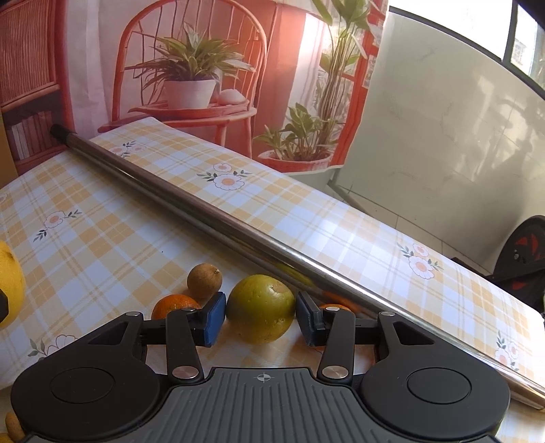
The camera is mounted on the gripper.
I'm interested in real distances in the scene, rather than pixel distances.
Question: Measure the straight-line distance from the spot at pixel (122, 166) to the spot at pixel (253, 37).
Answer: 21.4 in.

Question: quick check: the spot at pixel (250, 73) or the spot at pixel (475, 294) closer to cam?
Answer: The spot at pixel (475, 294).

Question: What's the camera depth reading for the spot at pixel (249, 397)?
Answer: 1.9 in.

